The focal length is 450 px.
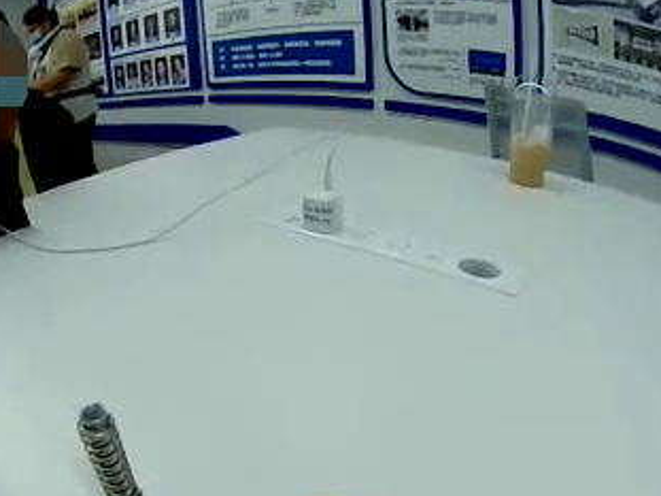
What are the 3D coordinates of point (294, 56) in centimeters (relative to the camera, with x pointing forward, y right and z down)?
(238.3, -16.3, -109.1)

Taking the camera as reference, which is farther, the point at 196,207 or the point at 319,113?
the point at 319,113

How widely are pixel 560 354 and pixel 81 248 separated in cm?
46.7

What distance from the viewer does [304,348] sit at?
286 millimetres

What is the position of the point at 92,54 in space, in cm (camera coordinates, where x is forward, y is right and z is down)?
(327.9, -198.5, -178.4)

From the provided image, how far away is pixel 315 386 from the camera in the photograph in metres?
0.251

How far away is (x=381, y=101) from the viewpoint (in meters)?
2.233

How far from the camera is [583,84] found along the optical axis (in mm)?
1652

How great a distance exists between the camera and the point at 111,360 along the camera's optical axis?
0.848 feet

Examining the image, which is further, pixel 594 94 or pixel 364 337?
pixel 594 94

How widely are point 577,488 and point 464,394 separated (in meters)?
0.091

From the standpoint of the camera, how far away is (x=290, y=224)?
1.622 ft

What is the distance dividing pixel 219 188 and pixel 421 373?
0.453 metres

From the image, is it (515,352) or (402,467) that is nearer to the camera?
(402,467)

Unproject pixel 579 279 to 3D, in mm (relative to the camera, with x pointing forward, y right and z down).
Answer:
(398, 252, 24)

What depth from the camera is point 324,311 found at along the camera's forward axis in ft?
1.076

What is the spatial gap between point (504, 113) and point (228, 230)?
121.9 cm

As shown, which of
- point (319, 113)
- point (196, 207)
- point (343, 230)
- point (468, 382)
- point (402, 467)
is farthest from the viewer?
point (319, 113)

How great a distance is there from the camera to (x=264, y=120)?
2.673 metres

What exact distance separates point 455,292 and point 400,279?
0.161ft

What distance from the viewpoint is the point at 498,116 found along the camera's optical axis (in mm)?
1380

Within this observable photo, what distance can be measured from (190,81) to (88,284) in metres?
2.857

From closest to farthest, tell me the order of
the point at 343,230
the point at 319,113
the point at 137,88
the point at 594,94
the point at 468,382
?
the point at 468,382 < the point at 343,230 < the point at 594,94 < the point at 319,113 < the point at 137,88
